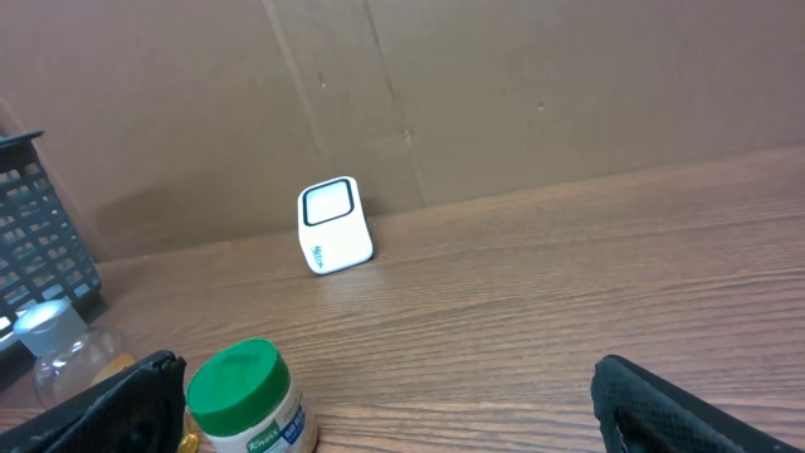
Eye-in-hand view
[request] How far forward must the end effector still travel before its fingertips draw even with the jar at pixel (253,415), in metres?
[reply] 0.111
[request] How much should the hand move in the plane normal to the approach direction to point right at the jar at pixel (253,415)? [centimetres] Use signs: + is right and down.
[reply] [-9.3, 14.6]
